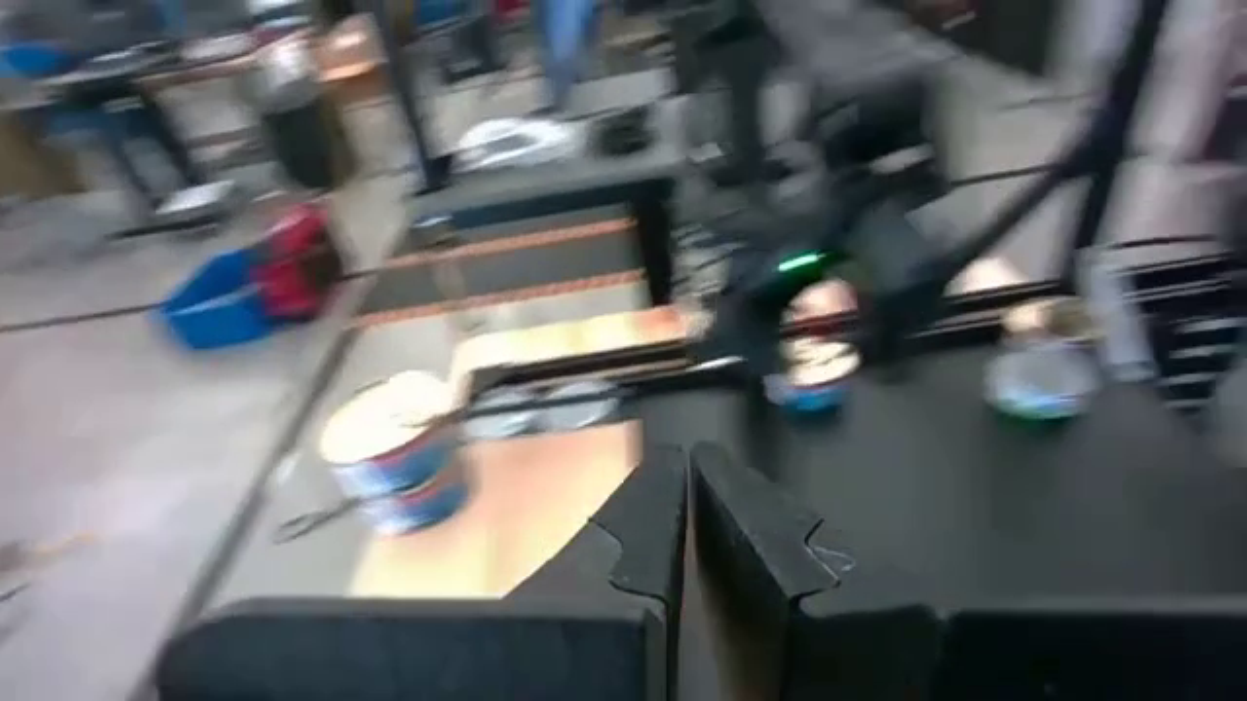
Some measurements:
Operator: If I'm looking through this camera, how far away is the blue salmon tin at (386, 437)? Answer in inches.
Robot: Around 17 inches.
